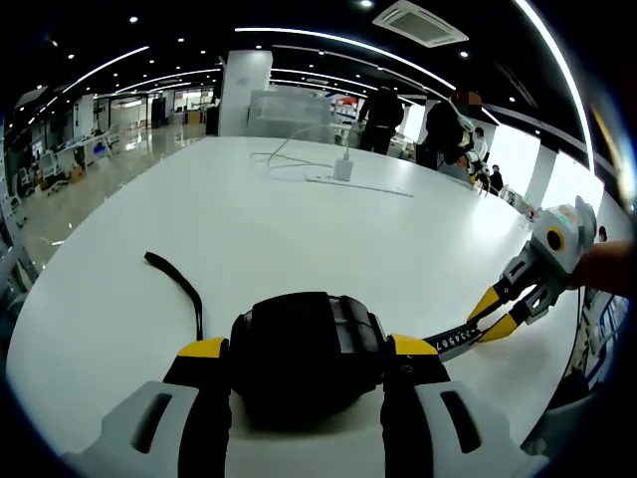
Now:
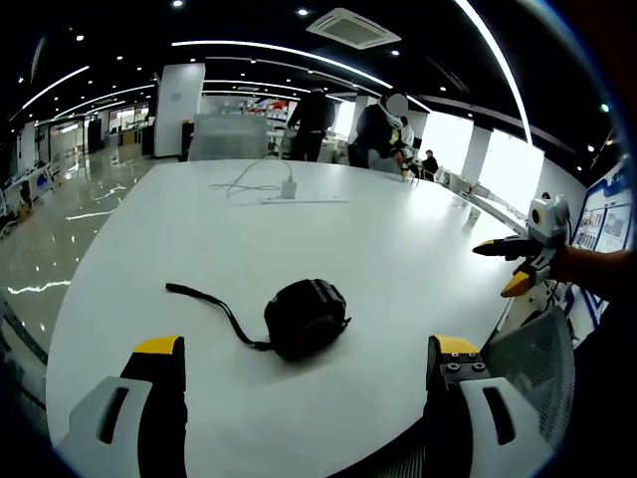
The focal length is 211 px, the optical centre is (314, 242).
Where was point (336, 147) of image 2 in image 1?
[405, 149]
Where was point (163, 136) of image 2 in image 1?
[228, 118]
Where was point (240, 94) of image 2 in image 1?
[309, 86]
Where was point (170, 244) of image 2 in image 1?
[180, 209]
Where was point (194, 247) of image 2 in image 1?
[205, 216]
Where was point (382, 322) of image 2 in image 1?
hidden
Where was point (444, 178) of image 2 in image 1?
[508, 198]
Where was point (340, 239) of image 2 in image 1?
[399, 237]
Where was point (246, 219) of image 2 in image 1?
[282, 194]
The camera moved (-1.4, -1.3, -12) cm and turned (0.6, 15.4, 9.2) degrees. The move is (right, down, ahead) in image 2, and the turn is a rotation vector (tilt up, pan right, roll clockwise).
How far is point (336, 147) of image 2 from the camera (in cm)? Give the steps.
Same point in image 1: (405, 149)
Lens distortion: too large to triangulate
Depth ≈ 323.6 cm
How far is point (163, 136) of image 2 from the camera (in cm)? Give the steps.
Same point in image 1: (228, 118)
Lens distortion: too large to triangulate
Depth ≈ 301.7 cm
